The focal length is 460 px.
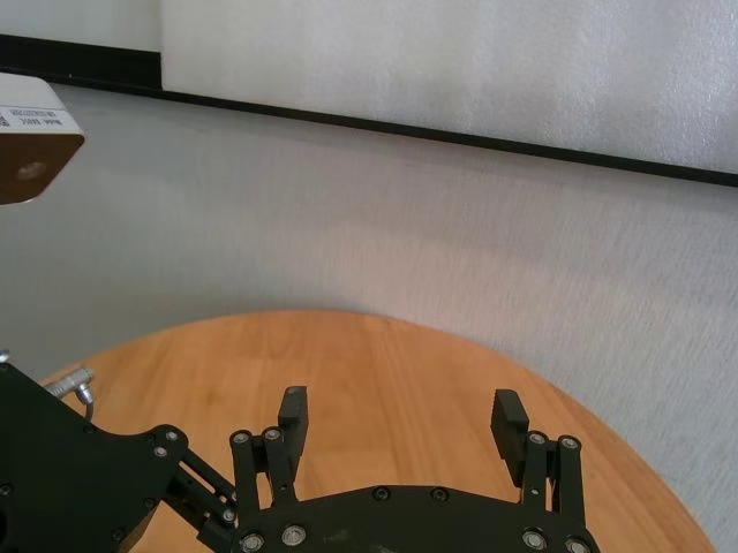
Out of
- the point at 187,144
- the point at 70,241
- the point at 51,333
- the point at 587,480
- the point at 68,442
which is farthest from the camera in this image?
the point at 51,333

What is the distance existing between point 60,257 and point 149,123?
1.142ft

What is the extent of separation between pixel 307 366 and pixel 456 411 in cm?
16.4

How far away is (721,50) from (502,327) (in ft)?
1.106

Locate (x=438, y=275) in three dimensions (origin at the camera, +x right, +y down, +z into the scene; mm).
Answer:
(87, -4, 567)

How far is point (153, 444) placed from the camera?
20.1 cm

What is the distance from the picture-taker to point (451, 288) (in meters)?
0.567

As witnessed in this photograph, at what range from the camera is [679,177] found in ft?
1.350

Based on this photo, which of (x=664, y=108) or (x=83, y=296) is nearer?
(x=664, y=108)

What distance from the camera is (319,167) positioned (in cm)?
57.1

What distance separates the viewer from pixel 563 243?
49.9 cm

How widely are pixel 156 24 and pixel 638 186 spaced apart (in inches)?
23.33

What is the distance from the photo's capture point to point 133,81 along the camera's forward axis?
1.953ft

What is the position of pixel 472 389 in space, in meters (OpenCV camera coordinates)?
(0.110, 0.118, 0.484)

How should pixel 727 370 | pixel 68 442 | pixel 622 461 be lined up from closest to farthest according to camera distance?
1. pixel 68 442
2. pixel 622 461
3. pixel 727 370

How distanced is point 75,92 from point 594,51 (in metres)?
0.689

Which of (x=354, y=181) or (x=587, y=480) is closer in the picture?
(x=587, y=480)

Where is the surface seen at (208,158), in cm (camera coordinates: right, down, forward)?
(-22.2, -16.7, 62.6)

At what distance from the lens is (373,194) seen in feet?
1.833

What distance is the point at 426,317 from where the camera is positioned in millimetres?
595

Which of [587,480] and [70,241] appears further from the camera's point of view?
[70,241]

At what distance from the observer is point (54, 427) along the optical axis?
0.183 m

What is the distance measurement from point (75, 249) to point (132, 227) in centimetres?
15.2
